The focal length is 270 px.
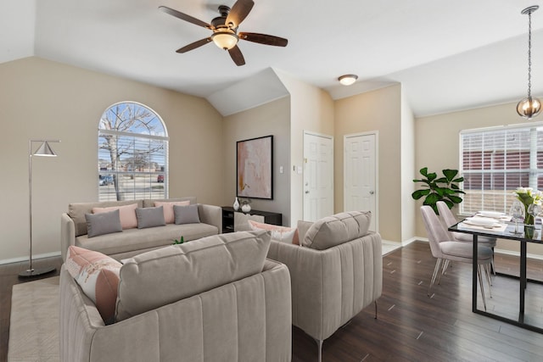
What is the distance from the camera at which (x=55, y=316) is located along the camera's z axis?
7.58ft

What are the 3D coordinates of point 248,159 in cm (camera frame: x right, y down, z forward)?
(-49, -44, 553)

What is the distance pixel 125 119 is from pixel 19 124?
4.80 ft

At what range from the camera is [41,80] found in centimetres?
399

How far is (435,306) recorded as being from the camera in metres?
2.52

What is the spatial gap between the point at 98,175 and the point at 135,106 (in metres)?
1.44

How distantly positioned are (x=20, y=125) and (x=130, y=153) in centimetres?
152

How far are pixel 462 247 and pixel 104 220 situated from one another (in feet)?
13.8

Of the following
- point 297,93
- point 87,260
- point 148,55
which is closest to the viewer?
point 87,260

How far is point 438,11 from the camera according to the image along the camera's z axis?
111 inches

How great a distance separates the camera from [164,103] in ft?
17.4

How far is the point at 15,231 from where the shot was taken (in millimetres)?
3822

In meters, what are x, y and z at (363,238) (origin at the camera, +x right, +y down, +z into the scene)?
(0.72, 0.45, 2.09)

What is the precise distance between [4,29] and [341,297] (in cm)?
441

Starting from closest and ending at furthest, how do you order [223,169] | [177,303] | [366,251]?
[177,303], [366,251], [223,169]

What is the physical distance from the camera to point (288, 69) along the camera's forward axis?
14.5ft

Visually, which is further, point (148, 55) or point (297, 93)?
point (297, 93)

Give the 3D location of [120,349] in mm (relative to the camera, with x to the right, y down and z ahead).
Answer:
(-487, 545, 858)

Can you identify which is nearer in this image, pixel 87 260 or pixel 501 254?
pixel 87 260

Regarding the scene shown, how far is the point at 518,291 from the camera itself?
9.30ft

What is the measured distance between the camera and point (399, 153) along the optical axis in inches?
184

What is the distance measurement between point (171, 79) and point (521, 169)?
607 centimetres

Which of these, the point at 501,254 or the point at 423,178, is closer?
the point at 501,254
